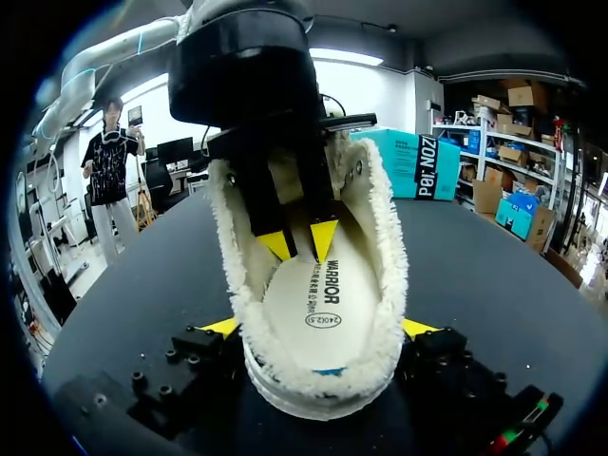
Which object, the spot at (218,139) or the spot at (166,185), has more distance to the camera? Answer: The spot at (166,185)
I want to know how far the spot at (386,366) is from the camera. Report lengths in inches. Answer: About 2.4 inches
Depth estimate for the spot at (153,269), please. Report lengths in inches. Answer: About 6.4 inches
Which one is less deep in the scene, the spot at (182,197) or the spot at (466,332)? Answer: The spot at (466,332)
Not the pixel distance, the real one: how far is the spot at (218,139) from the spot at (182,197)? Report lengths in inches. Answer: About 94.2 inches
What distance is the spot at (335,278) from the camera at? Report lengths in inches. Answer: About 5.0 inches
